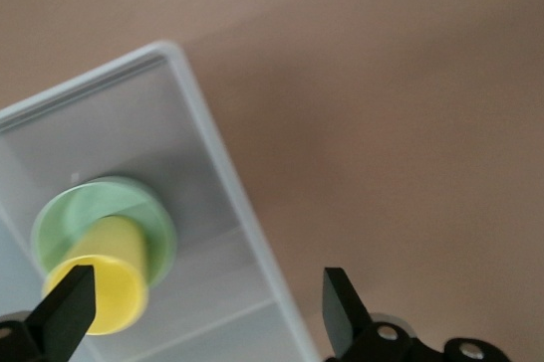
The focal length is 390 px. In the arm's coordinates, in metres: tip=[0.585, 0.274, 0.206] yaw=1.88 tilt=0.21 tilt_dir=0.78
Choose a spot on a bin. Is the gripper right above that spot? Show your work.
Bin: pixel (222, 153)
Spot straight below the gripper: (202, 132)
Gap right in the image: about 0.019 m
Gap up in the image: about -0.021 m
Image right, in the arm's axes = (cos(yaw), sin(yaw)) = (cos(1.88), sin(1.88)) = (-0.304, 0.953)
Image up, in the arm's axes = (-sin(yaw), cos(yaw)) = (-0.953, -0.304)
Move = gap right * image right + gap up * image up = 0.019 * (-0.304, 0.953) + (-0.021) * (-0.953, -0.304) = (0.014, 0.024) m
Target = tip + move = (0.585, 0.274) + (0.014, 0.024) = (0.599, 0.298) m
Length of the move = sqrt(0.014^2 + 0.024^2) = 0.028 m
Lined up (within 0.02 m)? 0.028 >= 0.02, so no
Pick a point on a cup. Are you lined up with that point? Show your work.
Cup: pixel (103, 277)
Spot straight below the gripper: (202, 132)
Gap right in the image: about -0.073 m
Gap up in the image: about -0.065 m
Image right, in the arm's axes = (cos(yaw), sin(yaw)) = (cos(1.88), sin(1.88)) = (-0.304, 0.953)
Image up, in the arm's axes = (-sin(yaw), cos(yaw)) = (-0.953, -0.304)
Move = gap right * image right + gap up * image up = -0.073 * (-0.304, 0.953) + (-0.065) * (-0.953, -0.304) = (0.084, -0.050) m
Target = tip + move = (0.585, 0.274) + (0.084, -0.050) = (0.669, 0.224) m
Length of the move = sqrt(0.084^2 + (-0.050)^2) = 0.098 m
Lined up (within 0.02 m)? 0.098 >= 0.02, so no
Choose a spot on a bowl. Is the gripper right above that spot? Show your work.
Bowl: pixel (84, 213)
Spot straight below the gripper: (202, 132)
Gap right in the image: about -0.112 m
Gap up in the image: about -0.064 m
Image right, in the arm's axes = (cos(yaw), sin(yaw)) = (cos(1.88), sin(1.88)) = (-0.304, 0.953)
Image up, in the arm's axes = (-sin(yaw), cos(yaw)) = (-0.953, -0.304)
Move = gap right * image right + gap up * image up = -0.112 * (-0.304, 0.953) + (-0.064) * (-0.953, -0.304) = (0.095, -0.087) m
Target = tip + move = (0.585, 0.274) + (0.095, -0.087) = (0.680, 0.187) m
Length of the move = sqrt(0.095^2 + (-0.087)^2) = 0.129 m
Lined up (within 0.02 m)? 0.129 >= 0.02, so no
